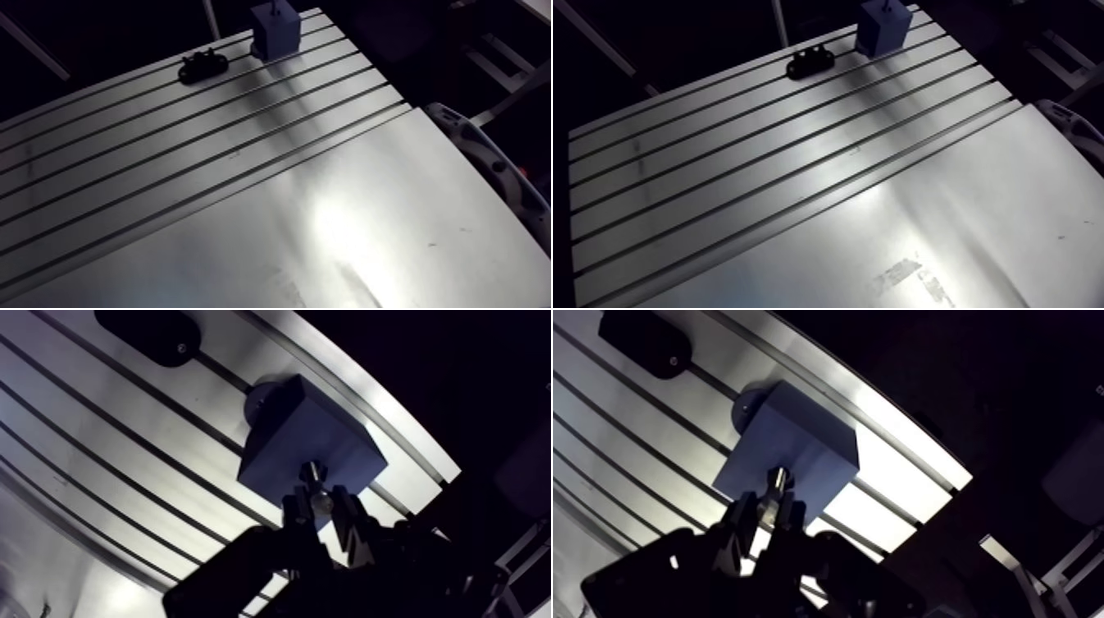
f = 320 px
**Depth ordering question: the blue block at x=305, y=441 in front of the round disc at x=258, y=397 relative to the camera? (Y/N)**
Y

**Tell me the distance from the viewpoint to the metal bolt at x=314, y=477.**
191 mm

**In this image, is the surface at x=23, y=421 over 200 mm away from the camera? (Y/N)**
Y

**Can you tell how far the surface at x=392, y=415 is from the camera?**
257 mm

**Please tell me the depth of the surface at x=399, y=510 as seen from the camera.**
312 mm

